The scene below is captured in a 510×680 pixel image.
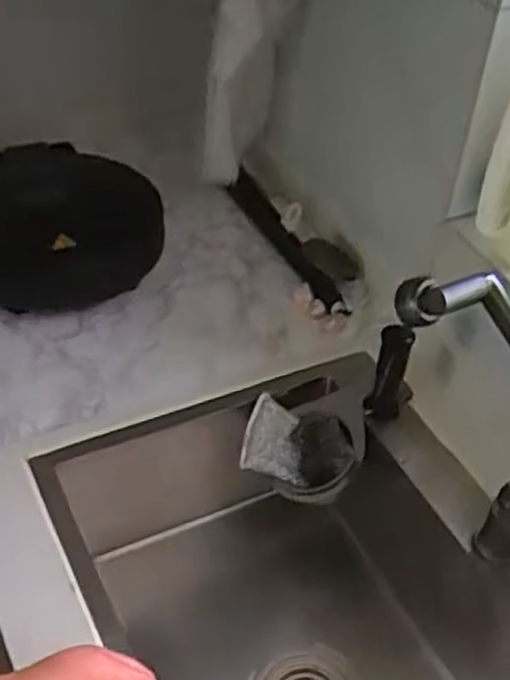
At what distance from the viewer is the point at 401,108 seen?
4.533 feet

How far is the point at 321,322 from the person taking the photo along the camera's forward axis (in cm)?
97.1

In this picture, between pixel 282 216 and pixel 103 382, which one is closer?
pixel 103 382

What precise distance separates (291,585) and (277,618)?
2.11 inches

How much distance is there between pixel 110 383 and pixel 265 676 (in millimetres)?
397

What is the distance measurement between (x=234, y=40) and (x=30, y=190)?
0.973ft

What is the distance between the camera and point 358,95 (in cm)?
135.4

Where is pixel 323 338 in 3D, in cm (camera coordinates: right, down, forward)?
(8.4, 0.5, 94.9)

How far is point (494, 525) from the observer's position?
2.351ft

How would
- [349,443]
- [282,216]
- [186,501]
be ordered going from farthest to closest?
1. [282,216]
2. [186,501]
3. [349,443]

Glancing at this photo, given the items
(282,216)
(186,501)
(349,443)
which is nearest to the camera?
(349,443)

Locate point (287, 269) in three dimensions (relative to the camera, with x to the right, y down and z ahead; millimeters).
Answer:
(43, -80, 1024)

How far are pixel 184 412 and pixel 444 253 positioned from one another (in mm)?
350

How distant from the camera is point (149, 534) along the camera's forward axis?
0.95m

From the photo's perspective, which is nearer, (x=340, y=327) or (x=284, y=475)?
(x=284, y=475)

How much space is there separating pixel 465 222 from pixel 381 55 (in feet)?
1.60

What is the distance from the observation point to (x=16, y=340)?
95.7 centimetres

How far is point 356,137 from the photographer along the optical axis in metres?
1.45

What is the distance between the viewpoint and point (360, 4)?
114.1 cm

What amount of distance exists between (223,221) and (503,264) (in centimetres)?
41.9

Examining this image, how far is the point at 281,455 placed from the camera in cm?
87.0

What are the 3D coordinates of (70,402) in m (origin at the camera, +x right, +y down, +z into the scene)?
(-0.212, 0.077, 0.872)
